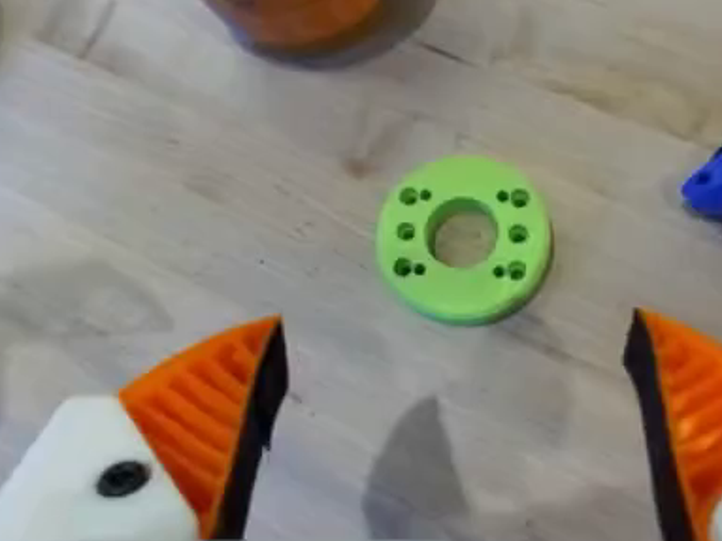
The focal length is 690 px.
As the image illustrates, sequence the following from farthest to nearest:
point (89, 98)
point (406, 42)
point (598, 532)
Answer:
1. point (89, 98)
2. point (406, 42)
3. point (598, 532)

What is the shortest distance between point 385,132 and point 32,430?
0.833 ft

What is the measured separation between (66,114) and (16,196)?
2.32 inches

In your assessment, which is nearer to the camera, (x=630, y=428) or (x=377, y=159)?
(x=630, y=428)

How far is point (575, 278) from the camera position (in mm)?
347

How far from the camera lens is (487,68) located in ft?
1.283

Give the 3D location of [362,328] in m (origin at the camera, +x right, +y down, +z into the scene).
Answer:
(0.002, 0.031, 0.368)

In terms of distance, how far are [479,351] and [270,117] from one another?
0.610 ft

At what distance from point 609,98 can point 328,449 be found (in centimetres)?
24.1

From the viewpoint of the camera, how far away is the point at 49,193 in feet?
1.437

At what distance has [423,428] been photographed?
346 mm

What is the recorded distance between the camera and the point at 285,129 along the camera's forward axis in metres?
0.412

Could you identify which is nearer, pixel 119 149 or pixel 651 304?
pixel 651 304

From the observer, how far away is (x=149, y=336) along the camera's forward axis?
1.301 feet

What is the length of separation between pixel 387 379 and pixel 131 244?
17.2 centimetres

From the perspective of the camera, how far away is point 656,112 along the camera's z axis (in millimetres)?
359

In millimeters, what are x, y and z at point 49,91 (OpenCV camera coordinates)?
(-192, -112, 459)

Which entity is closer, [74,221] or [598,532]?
[598,532]

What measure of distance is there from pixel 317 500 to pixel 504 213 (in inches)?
6.79

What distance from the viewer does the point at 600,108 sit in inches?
14.49

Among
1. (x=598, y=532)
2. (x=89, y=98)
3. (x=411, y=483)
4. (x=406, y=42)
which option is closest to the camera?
(x=598, y=532)

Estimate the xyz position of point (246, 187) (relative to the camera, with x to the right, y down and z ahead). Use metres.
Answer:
(-0.065, -0.048, 0.407)

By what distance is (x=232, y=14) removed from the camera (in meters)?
0.374
